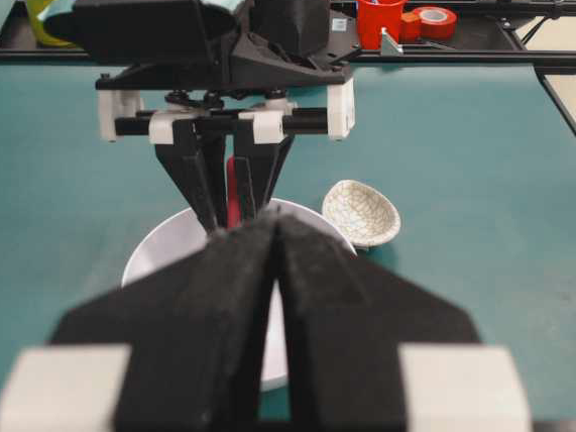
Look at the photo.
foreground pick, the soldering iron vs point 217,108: soldering iron not found
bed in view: no
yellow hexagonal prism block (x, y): not visible
point 75,323 z distance from camera (cm): 6.4
the small speckled off-white dish depth from viewpoint (cm): 51.0
pixel of the bowl: 158,251
range offset the red cup @ 379,13 behind point 108,99 (cm): 41.3
